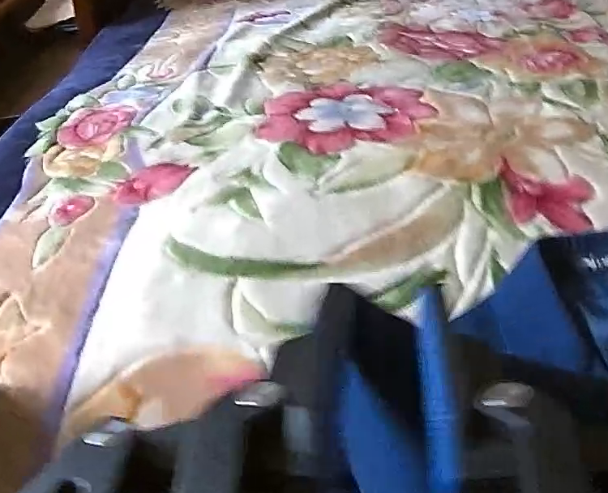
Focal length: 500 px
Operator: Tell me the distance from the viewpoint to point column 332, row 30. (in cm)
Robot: 79.9 centimeters
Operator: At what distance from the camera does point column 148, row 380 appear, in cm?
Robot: 27.9 centimeters
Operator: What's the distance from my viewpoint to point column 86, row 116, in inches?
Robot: 23.0 inches
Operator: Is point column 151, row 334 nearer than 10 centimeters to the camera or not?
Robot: Nope
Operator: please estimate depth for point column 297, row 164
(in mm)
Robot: 451 millimeters
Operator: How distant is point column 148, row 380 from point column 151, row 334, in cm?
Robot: 3.7 centimeters
